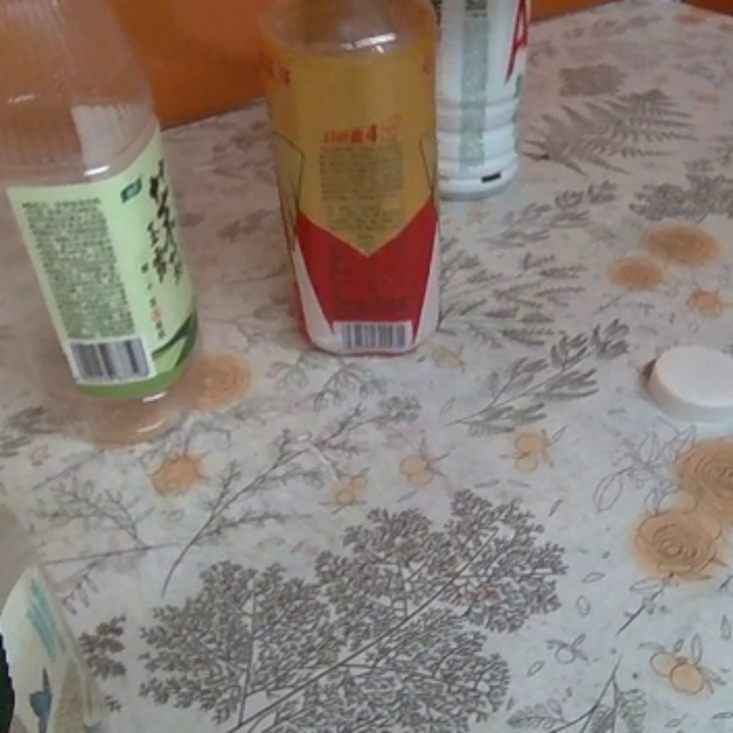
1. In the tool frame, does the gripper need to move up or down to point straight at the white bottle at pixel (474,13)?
Up.
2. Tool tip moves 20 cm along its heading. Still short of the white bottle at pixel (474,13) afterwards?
Yes.
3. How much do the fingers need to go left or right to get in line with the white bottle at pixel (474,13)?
1.6 in right.
